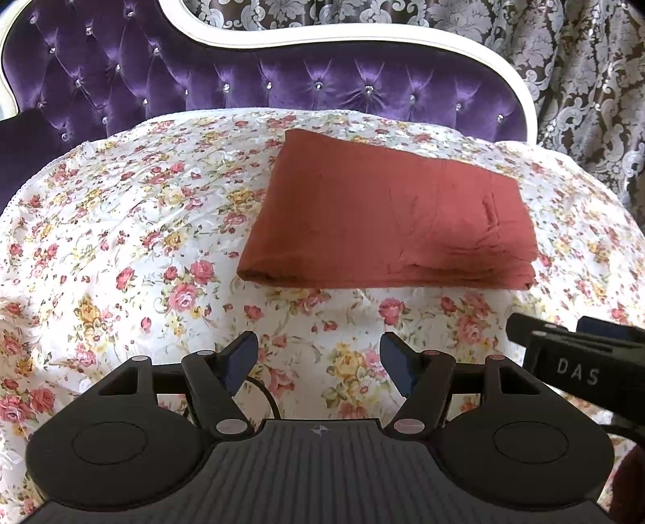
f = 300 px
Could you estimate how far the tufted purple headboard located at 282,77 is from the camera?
Around 48.9 cm.
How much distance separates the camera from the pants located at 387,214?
Around 27.7 cm.
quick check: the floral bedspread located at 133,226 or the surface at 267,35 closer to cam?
The floral bedspread located at 133,226.
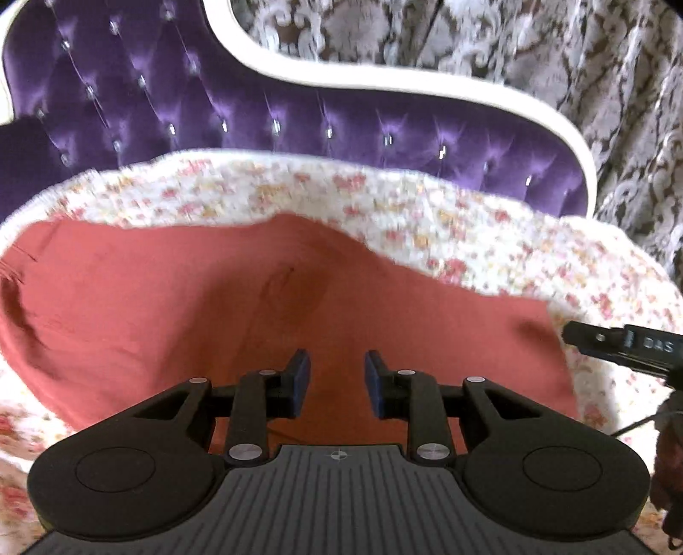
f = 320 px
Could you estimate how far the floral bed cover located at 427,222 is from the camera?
Around 37.9 cm.
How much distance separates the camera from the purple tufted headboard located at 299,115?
Around 47.0 cm.
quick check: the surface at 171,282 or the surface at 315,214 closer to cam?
The surface at 171,282.
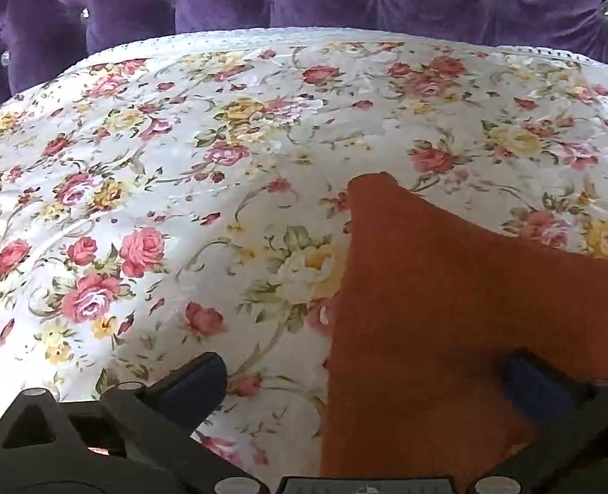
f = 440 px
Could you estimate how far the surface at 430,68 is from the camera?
Around 26.8 cm.
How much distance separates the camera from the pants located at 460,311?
Around 14.2 cm.
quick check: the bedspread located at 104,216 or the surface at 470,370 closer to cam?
The surface at 470,370.
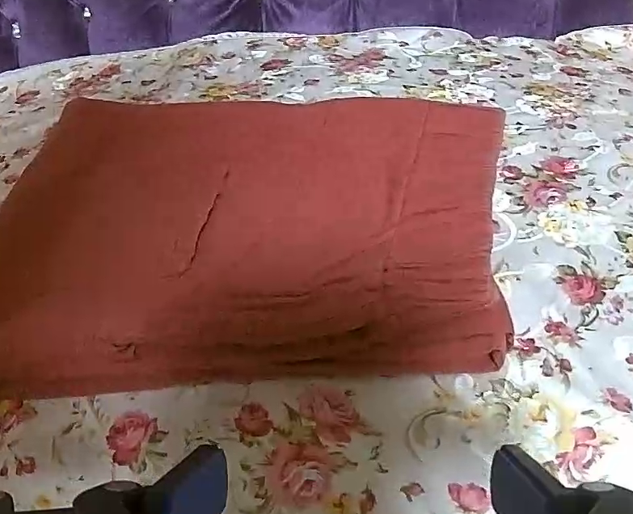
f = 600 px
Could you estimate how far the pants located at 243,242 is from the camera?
Around 27.5 cm.
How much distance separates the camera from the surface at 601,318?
Around 25.4 cm.
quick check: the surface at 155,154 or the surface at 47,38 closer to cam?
The surface at 155,154.
